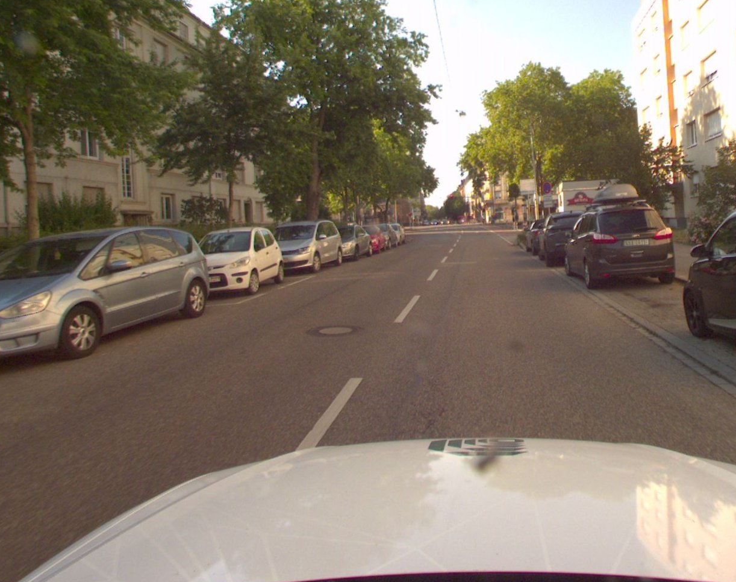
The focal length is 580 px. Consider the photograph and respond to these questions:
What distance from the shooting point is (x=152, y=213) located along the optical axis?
34792mm

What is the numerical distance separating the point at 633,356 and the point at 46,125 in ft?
47.1

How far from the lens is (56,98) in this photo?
13436 mm

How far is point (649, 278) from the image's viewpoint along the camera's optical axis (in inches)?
483

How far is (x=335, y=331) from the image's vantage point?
8319mm

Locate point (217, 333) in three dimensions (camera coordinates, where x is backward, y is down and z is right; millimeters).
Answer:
(-8771, 542, -2008)

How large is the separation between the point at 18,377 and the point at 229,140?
1819cm

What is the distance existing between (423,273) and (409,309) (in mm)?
6794

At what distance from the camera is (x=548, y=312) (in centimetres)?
908

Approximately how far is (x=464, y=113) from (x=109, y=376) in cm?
3602

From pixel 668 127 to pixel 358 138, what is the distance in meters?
19.7

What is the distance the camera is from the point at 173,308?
10125mm

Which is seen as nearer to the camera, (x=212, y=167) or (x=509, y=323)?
(x=509, y=323)

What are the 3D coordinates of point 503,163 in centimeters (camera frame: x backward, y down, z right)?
(-6015, -1338, 1468)

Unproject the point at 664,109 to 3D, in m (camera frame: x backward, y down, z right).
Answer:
(-33.75, -11.26, 18.96)

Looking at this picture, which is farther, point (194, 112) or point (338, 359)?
point (194, 112)

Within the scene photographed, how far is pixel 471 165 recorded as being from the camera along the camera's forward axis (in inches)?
2774

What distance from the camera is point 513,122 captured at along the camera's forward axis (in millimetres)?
59134

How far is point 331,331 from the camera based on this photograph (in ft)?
27.4

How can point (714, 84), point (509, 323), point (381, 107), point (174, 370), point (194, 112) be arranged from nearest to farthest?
point (174, 370) < point (509, 323) < point (194, 112) < point (714, 84) < point (381, 107)

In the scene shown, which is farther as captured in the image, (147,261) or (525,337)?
(147,261)

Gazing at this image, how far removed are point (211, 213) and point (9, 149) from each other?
790 inches

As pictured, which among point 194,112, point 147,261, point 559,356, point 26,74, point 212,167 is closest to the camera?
point 559,356
